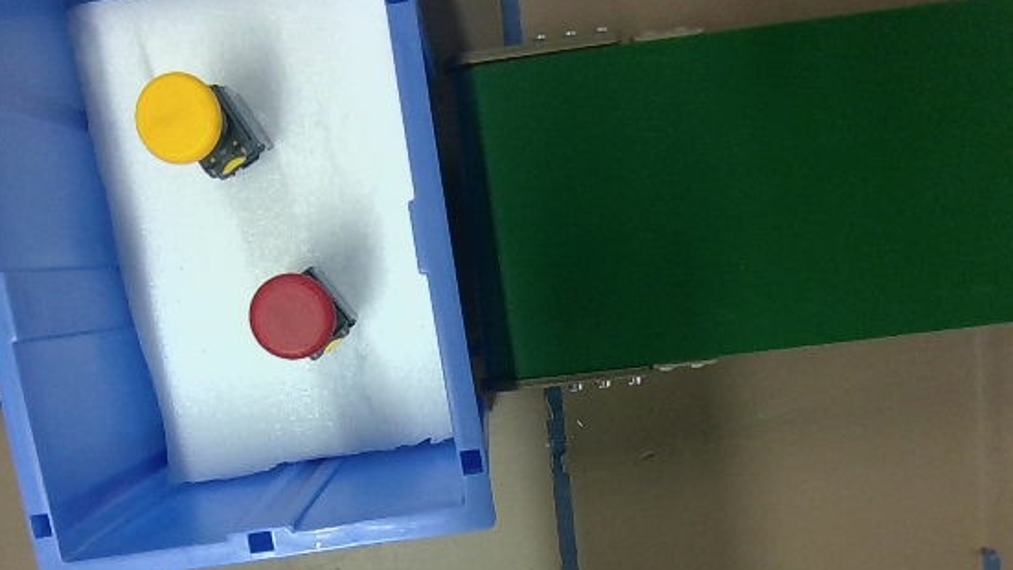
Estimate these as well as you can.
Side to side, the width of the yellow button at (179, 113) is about 36 millimetres.
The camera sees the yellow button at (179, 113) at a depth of 369 millimetres.
